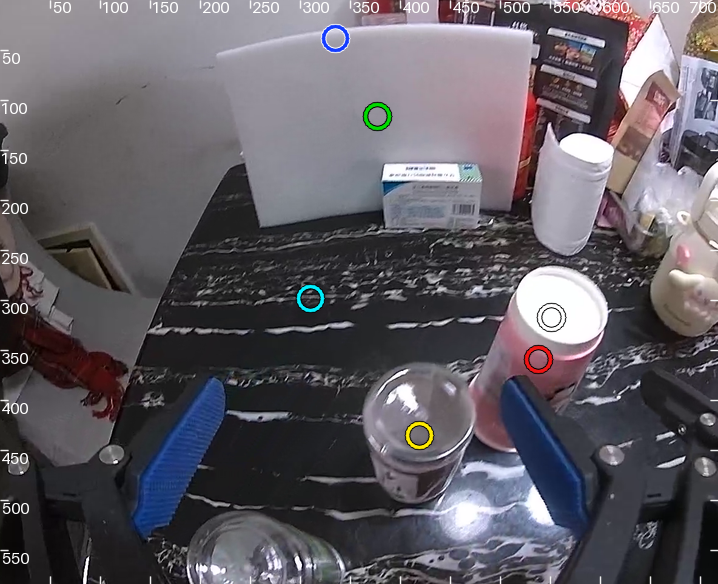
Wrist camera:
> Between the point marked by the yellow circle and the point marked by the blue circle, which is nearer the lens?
point marked by the yellow circle
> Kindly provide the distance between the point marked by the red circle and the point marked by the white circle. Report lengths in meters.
0.026
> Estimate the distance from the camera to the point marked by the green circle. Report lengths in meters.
0.410
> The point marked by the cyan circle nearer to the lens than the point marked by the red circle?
no
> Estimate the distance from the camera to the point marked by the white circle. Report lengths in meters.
0.197
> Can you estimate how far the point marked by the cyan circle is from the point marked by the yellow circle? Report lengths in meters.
0.261
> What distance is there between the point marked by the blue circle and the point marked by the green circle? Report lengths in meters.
0.110
